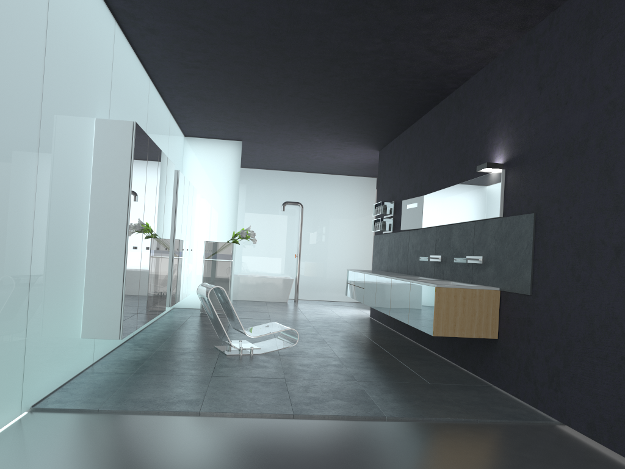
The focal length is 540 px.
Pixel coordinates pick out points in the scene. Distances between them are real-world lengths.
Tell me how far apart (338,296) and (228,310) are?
30.2 feet

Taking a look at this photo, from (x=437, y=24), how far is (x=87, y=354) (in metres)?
5.01

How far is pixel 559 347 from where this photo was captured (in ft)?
15.6

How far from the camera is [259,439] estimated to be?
12.7 ft

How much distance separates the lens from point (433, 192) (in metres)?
8.30

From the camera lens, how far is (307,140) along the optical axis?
11.7m

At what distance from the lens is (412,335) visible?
9015 mm

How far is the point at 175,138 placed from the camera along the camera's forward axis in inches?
420

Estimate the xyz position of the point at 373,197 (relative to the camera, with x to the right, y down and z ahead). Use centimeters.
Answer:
(184, -146, 1627)

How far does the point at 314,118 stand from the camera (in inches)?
383

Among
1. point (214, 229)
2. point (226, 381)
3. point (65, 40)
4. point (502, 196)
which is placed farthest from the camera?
point (214, 229)

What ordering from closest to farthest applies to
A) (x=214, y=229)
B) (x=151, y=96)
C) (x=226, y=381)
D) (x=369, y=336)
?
(x=226, y=381)
(x=151, y=96)
(x=369, y=336)
(x=214, y=229)

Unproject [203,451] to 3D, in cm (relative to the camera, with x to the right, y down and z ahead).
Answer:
(-72, 136, 358)

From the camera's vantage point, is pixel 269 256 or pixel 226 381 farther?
pixel 269 256

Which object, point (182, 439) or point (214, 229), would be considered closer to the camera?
point (182, 439)

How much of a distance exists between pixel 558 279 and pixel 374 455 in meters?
2.40

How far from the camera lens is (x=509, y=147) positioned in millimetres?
5924

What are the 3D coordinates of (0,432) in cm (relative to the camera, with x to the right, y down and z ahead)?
(-214, 128, 372)

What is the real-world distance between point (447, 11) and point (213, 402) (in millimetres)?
4303

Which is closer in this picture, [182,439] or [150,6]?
[182,439]

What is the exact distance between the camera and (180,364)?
614 centimetres

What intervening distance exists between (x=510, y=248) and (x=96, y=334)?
436cm

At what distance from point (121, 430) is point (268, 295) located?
1082 cm
